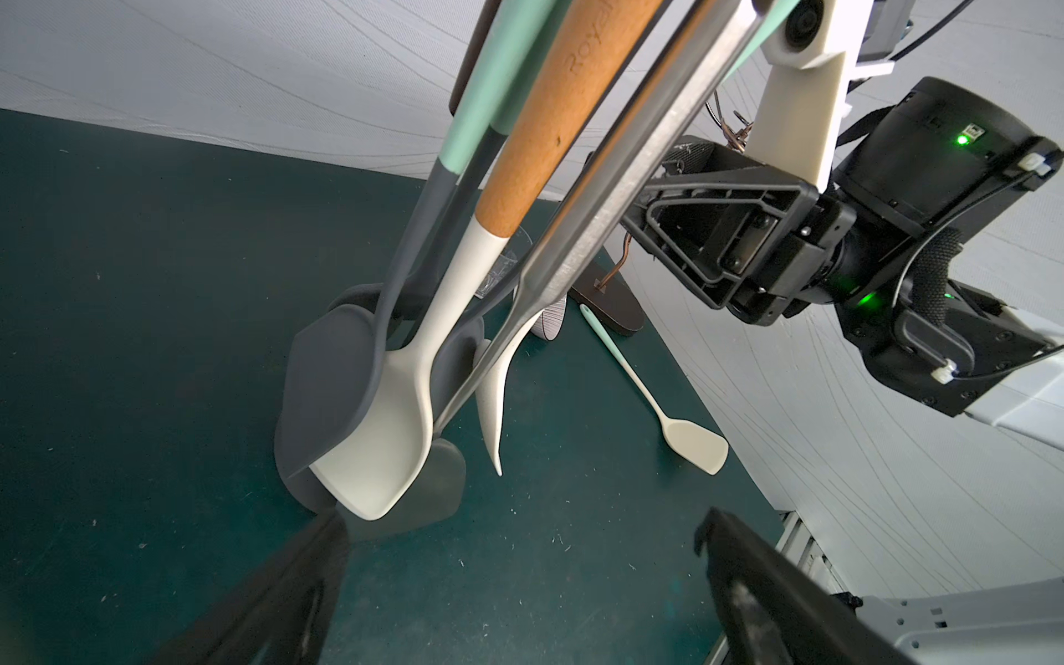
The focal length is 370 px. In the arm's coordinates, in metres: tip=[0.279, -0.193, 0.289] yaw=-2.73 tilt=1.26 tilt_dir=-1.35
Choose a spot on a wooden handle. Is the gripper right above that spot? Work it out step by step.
Wooden handle: at (600, 31)
Spot straight below the gripper: (332, 631)
Offset right in the picture: about -0.024 m (measured parallel to the ground, though from here the point appears right of the landing spot)
Offset up in the picture: about 0.092 m
Picture right, in the arm's axes = (cos(yaw), sin(yaw)) = (cos(-2.73), sin(-2.73)) = (-0.916, -0.400)
Picture up, in the arm's axes = (-sin(yaw), cos(yaw)) = (0.400, -0.916)
Move = offset right * picture right + offset up * picture up = -0.024 * (-0.916, -0.400) + 0.092 * (0.400, -0.916) = (0.059, -0.075) m
Target = tip + move = (0.279, -0.193) + (0.059, -0.075) = (0.338, -0.268) m
Distance to move = sqrt(0.059^2 + (-0.075)^2) = 0.095 m
Lined up (within 0.02 m)? 0.095 >= 0.02, so no
